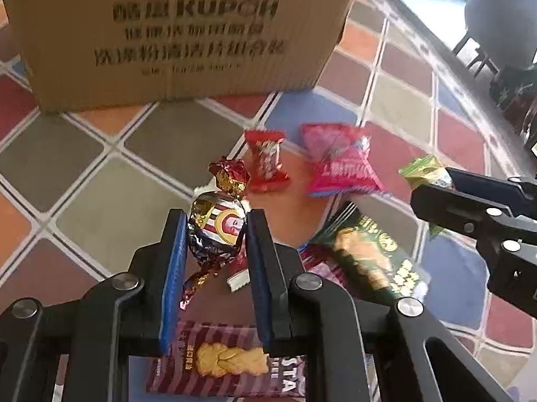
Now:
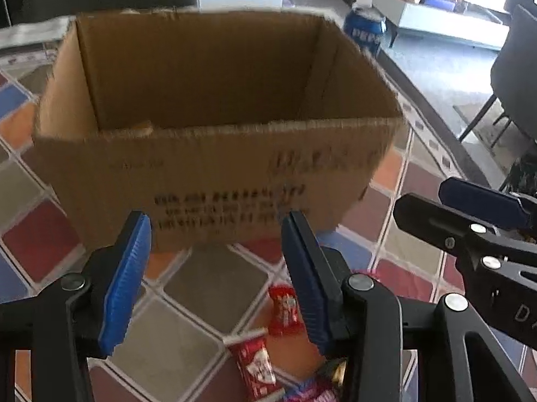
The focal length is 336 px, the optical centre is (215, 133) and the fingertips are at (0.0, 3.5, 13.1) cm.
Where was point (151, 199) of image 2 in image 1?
[109, 11]
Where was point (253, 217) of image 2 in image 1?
[223, 48]
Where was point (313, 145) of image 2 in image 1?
out of view
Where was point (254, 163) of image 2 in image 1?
out of view
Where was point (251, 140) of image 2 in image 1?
out of view
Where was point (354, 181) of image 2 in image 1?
[329, 8]
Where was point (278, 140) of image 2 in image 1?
out of view
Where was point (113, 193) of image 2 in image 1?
[68, 1]
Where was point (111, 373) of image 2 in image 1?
[61, 246]
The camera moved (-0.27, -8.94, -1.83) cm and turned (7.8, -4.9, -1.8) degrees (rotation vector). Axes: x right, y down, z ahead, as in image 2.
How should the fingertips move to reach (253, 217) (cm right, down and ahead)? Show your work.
Same point in image 1: (223, 48)
Lens distortion: small
Without the rotation = (223, 48) rotated by (-7.8, 4.9, 1.8) degrees = (253, 96)
Disparity in y = 96 - 217 = -121 px
Pixels from centre = 96 - 133 = -37 px
Depth = (focal length * move down - pixels from centre * move ahead) / disparity = (336 * (-8.94) - (-37) * (-1.83)) / (-121) = (-3003.84 - 67.71) / (-121) = -3071.55 / (-121) = 25.4 cm
Right of the camera: about 3.0 cm
Down from the camera: about 6.5 cm
Offset = (right, down, depth) - fingertips = (3.0, 6.5, 25.4) - (0.0, 3.5, 13.1) = (3.0, 3.0, 12.3) cm
Between the fingers? no
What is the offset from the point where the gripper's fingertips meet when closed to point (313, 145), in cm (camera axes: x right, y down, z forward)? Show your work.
Same point in image 1: out of view, so can't triangulate
Estimated depth: about 19.1 cm
Right of the camera = (x - centre x) * depth / focal length = (313 - 215) * 19.1 / 336 = 5.6 cm
Down from the camera = (y - centre y) * depth / focal length = (145 - 133) * 19.1 / 336 = 0.7 cm
Offset = (right, down, depth) - fingertips = (5.6, 0.7, 19.1) - (0.0, 3.5, 13.1) = (5.6, -2.8, 6.0) cm
Between the fingers? no
